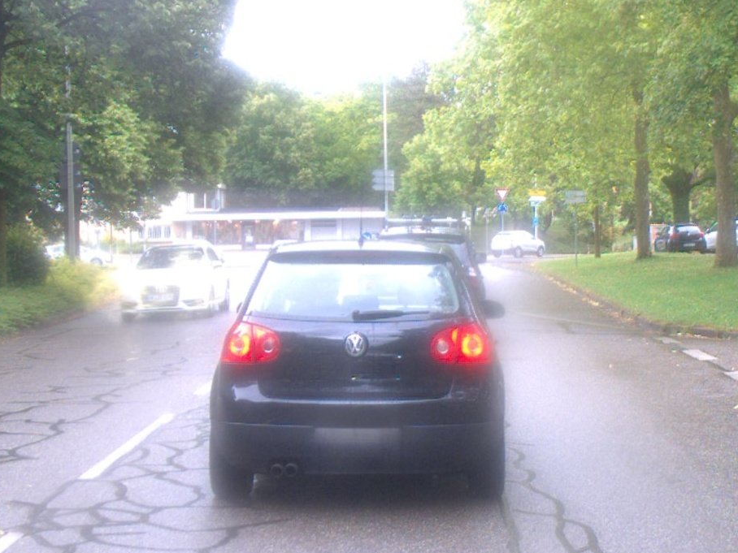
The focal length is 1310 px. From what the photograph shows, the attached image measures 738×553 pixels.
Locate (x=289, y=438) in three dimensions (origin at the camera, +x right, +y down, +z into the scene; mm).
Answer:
(-423, 832, 7141)

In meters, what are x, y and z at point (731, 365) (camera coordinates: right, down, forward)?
(4.30, 1.00, 15.38)

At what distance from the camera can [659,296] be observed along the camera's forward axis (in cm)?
2750

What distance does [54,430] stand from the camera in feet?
35.1

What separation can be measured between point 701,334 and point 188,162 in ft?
143

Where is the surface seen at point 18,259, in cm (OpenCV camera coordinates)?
(-786, -38, 3007)

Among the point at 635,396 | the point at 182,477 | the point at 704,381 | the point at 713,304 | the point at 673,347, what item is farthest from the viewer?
the point at 713,304

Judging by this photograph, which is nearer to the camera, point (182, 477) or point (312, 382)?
point (312, 382)

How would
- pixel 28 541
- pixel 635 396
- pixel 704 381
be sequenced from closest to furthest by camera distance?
pixel 28 541 < pixel 635 396 < pixel 704 381

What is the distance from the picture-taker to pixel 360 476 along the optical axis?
7091 millimetres

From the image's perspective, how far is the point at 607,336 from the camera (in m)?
20.2

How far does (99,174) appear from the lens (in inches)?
1929

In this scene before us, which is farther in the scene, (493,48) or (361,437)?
(493,48)

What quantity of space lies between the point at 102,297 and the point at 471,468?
29580 mm

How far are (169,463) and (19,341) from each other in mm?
13060

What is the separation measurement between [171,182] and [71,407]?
45397mm

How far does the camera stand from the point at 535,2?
116ft

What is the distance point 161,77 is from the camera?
29800mm

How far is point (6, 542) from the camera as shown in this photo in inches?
269

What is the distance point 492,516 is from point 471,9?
31768 mm

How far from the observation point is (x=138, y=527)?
23.0 ft

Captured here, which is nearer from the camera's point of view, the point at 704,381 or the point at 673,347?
the point at 704,381

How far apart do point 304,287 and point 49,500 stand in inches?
75.2
